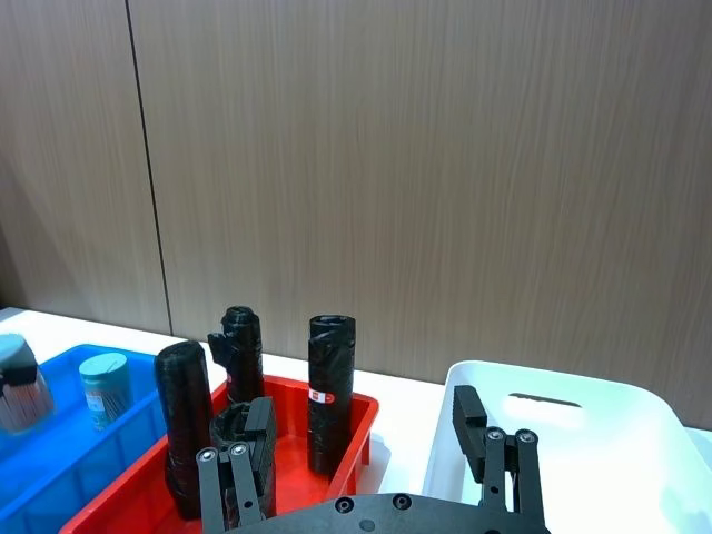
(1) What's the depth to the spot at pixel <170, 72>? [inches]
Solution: 23.6 in
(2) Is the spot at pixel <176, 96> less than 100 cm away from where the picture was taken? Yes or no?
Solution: Yes
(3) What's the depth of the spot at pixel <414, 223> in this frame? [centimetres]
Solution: 56.3 cm
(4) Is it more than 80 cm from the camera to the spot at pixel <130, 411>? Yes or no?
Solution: No
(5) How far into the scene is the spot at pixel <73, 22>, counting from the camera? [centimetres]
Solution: 61.2 cm
